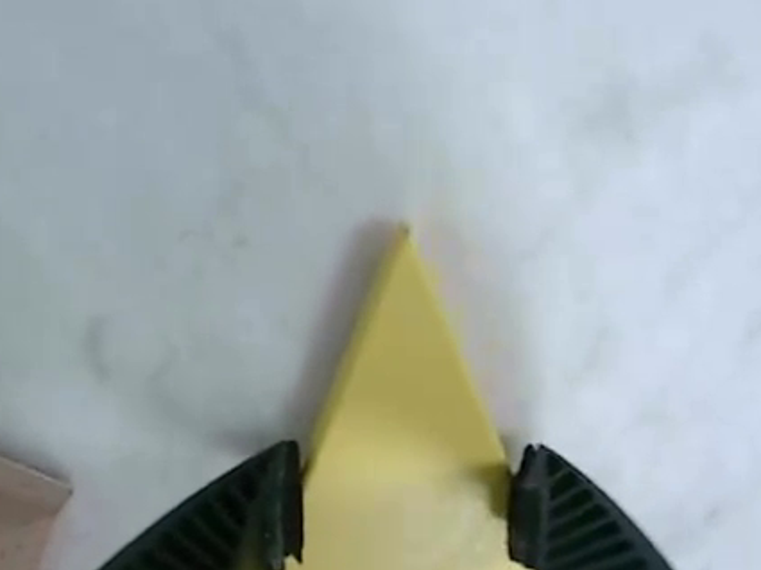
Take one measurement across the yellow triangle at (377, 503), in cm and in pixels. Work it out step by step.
Real span ≈ 3.3 cm
Edges: (304, 482), (506, 541)
Apparent span = √((506 − 304)² + (541 − 482)²) = 210 px
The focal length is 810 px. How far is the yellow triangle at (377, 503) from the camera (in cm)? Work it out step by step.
Distance from the camera = focal length × real span ÷ apparent span = 810 × 3.3 ÷ 210 = 12.7 cm
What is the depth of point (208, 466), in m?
0.124
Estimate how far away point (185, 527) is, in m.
0.105
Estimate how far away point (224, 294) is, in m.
0.115
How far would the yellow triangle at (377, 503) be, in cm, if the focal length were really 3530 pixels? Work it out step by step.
Distance from the camera = focal length × real span ÷ apparent span = 3530 × 3.3 ÷ 210 = 55.5 cm
